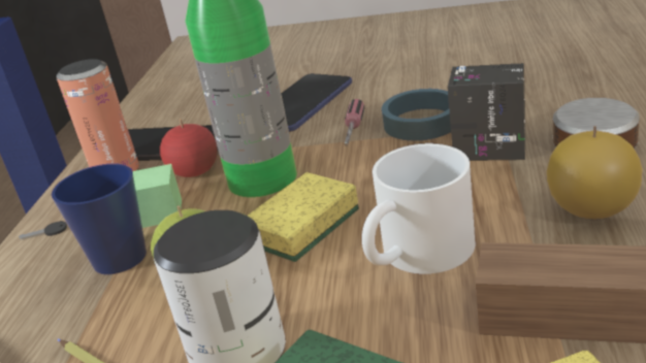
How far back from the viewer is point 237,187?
77.8 cm

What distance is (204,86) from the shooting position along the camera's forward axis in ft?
2.402

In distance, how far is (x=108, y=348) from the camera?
1.978 feet

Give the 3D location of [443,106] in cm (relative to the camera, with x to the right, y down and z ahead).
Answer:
(14.5, -9.0, 88.3)

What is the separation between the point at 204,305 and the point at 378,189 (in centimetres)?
18.0

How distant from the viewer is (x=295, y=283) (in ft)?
2.089

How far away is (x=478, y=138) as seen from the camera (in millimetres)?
754

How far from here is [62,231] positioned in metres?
0.778

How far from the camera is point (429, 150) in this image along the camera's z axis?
0.644 metres

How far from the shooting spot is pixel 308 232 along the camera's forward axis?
666mm

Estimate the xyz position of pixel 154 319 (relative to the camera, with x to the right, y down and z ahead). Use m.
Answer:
(-0.141, 0.115, 0.626)

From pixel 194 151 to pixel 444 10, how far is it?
591mm

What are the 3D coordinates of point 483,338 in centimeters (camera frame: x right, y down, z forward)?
(11.8, 11.6, 54.0)

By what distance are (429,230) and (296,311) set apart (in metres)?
0.127

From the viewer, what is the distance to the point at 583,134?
0.632 metres

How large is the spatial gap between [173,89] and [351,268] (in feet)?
1.818
